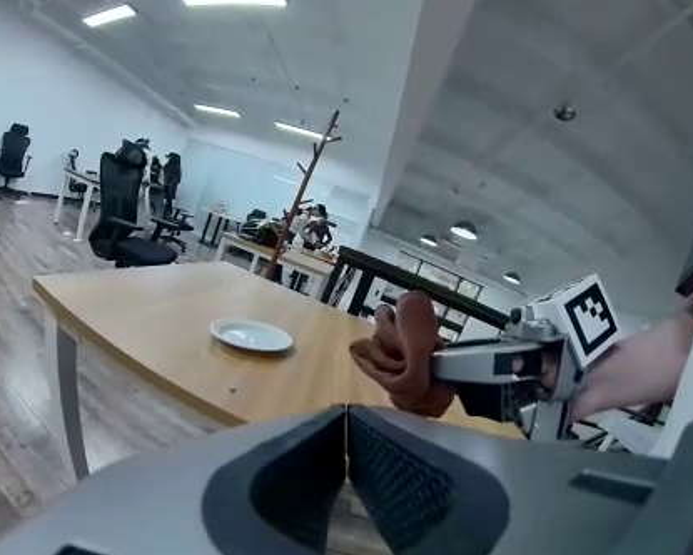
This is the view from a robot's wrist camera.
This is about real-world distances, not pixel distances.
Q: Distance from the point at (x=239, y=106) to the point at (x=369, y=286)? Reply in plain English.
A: The straight-line distance between the point at (x=369, y=286) and the point at (x=239, y=106) is 6.34 m.
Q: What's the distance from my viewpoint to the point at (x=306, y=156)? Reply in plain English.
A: The image puts the point at (x=306, y=156) at a depth of 5.39 m.
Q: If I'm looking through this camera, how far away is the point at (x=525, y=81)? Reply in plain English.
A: The point at (x=525, y=81) lies at roughly 2.17 m from the camera.
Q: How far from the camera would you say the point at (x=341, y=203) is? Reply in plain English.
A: The point at (x=341, y=203) lies at roughly 5.62 m from the camera.
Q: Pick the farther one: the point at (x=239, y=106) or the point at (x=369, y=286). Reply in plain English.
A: As for the point at (x=239, y=106) and the point at (x=369, y=286), the farther away is the point at (x=239, y=106).
